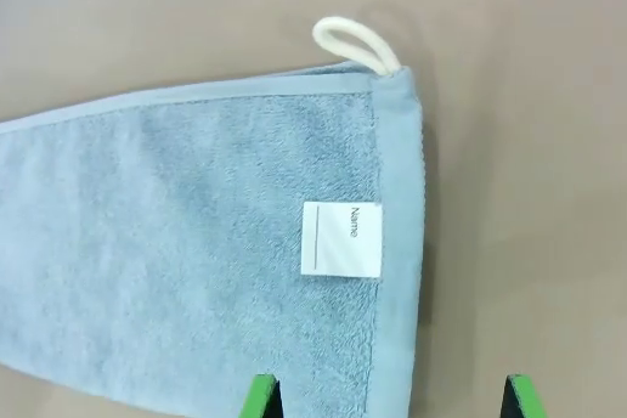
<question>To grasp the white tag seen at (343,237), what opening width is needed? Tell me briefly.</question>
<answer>In reality, the white tag seen at (343,237) is 3.5 cm wide.</answer>
